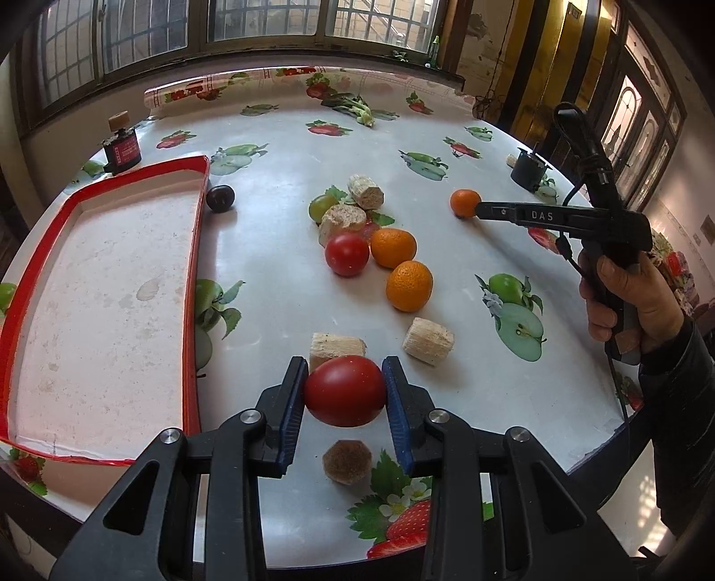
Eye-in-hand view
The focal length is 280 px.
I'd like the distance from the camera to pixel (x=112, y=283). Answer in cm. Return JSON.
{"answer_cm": 17.0}

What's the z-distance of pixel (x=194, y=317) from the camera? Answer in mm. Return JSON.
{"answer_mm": 167}

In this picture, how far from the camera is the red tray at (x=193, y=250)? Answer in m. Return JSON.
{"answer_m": 0.170}

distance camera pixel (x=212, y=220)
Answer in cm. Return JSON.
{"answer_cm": 23.1}

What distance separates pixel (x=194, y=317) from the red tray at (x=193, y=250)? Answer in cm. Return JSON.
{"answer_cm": 4.6}

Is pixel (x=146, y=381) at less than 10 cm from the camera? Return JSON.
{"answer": false}

